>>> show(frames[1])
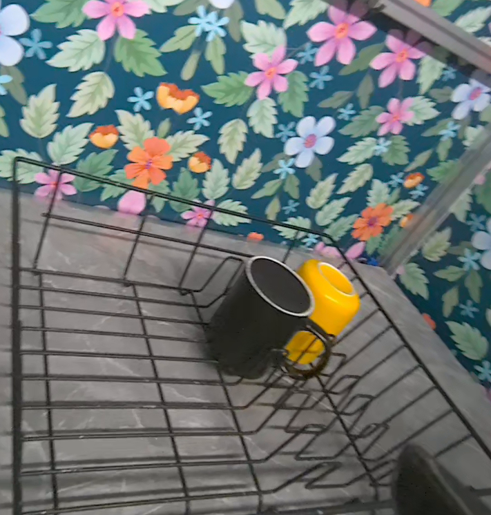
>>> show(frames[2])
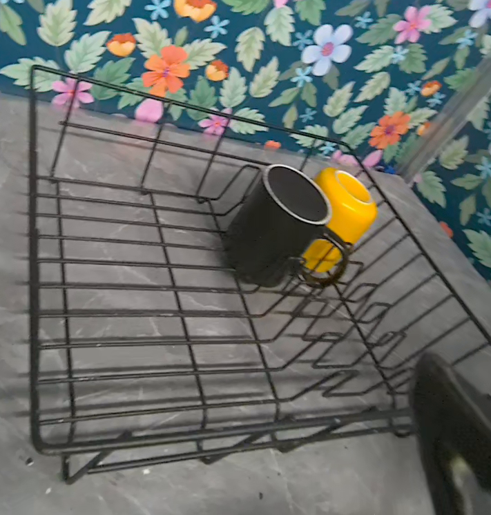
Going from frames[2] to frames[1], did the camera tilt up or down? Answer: Up
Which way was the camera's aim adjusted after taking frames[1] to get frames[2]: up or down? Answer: Down
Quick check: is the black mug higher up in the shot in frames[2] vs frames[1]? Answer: Yes
